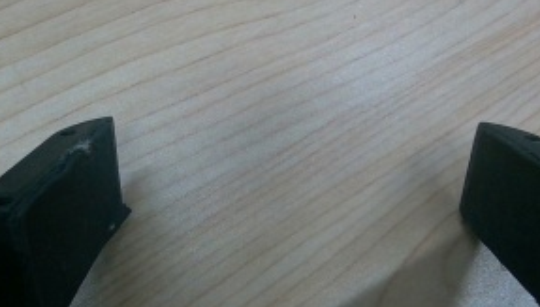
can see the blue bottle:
no
